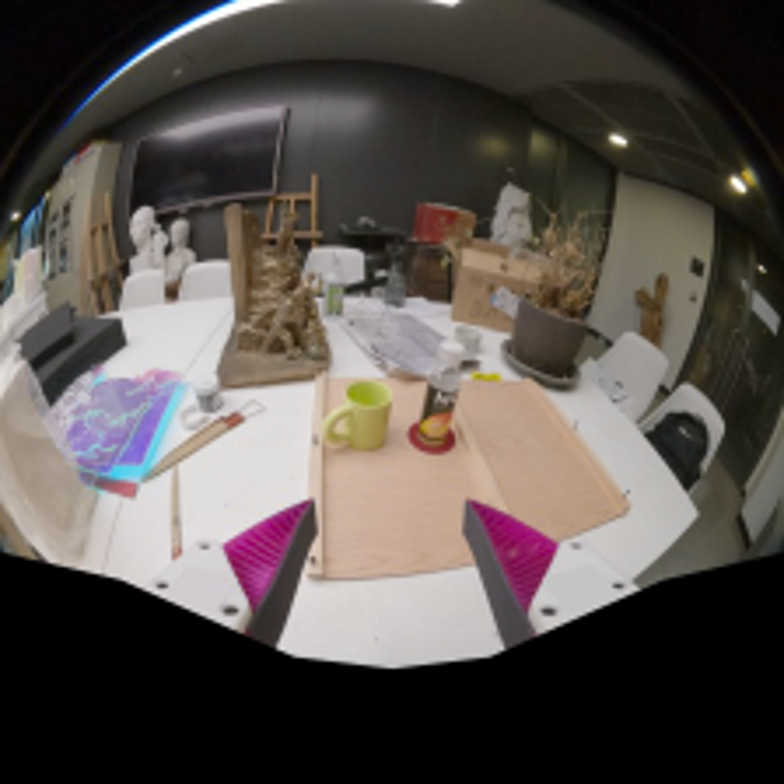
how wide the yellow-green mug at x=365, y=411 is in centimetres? 8.8
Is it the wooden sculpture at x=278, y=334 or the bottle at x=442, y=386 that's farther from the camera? wooden sculpture
